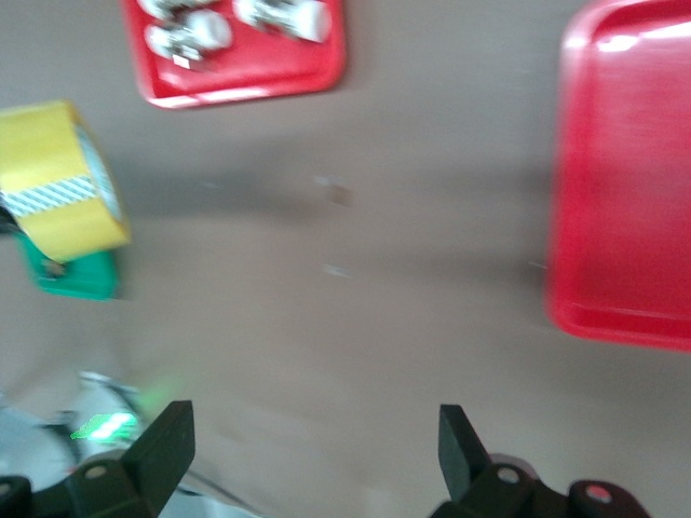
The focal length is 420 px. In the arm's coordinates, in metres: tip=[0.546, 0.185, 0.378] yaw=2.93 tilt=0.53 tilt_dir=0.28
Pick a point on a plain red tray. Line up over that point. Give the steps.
Plain red tray: at (620, 264)
Where the gripper would land: (487, 208)
Offset right in the image ~ 0.143 m
Offset up in the image ~ -0.047 m
Image right, in the arm's axes = (cos(yaw), sin(yaw)) = (cos(2.93), sin(2.93)) = (-0.978, 0.210)
Image up, in the arm's axes = (-sin(yaw), cos(yaw)) = (-0.210, -0.978)
Move = offset right * image right + offset up * image up = 0.143 * (-0.978, 0.210) + (-0.047) * (-0.210, -0.978) = (-0.130, 0.076) m
New position = tip + move = (0.546, 0.185) + (-0.130, 0.076) = (0.416, 0.261) m
Length of the move = sqrt((-0.130)**2 + 0.076**2) = 0.151 m
Lined up before moving (within 0.02 m)? 0.151 >= 0.02, so no
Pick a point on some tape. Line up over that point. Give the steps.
Tape: at (58, 191)
Where the gripper would land: (487, 208)
Offset right in the image ~ -0.296 m
Offset up in the image ~ 0.050 m
Image right, in the arm's axes = (cos(yaw), sin(yaw)) = (cos(2.93), sin(2.93)) = (-0.978, 0.210)
Image up, in the arm's axes = (-sin(yaw), cos(yaw)) = (-0.210, -0.978)
Move = offset right * image right + offset up * image up = -0.296 * (-0.978, 0.210) + 0.050 * (-0.210, -0.978) = (0.279, -0.111) m
New position = tip + move = (0.546, 0.185) + (0.279, -0.111) = (0.825, 0.074) m
Length of the move = sqrt(0.279**2 + (-0.111)**2) = 0.300 m
Lined up before moving (within 0.02 m)? 0.300 >= 0.02, so no
